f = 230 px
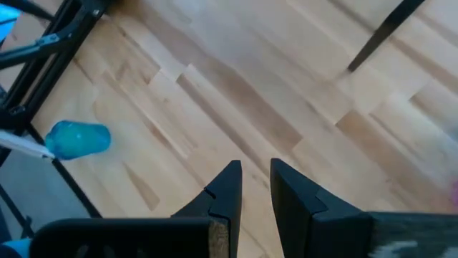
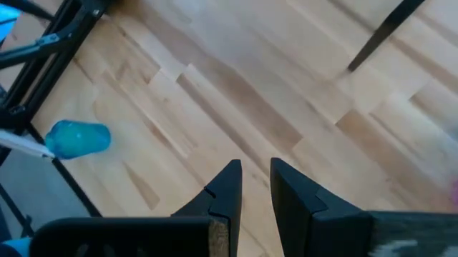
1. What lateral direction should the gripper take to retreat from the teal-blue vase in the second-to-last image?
Right
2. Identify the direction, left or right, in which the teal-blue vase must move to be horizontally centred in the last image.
Right
